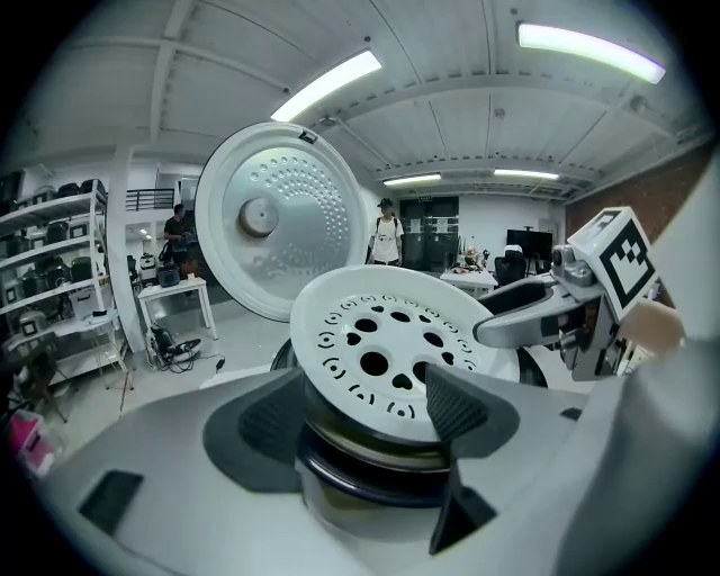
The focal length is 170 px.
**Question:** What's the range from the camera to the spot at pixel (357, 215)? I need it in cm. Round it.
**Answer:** 29 centimeters from the camera.

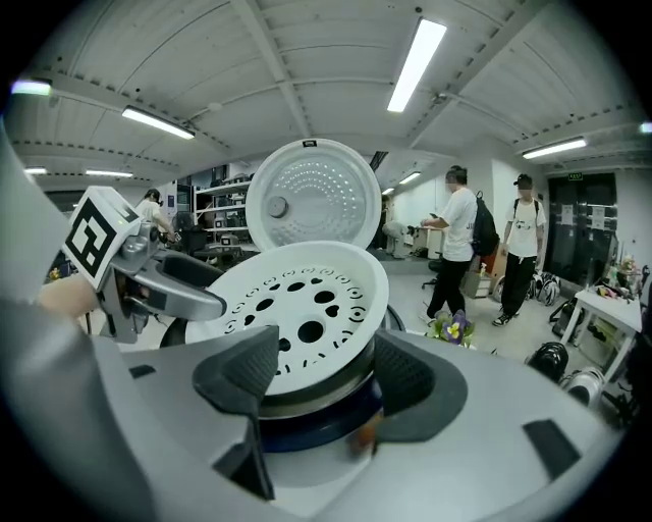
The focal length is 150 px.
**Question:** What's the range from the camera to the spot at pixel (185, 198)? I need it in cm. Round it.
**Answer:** 538 centimeters from the camera.

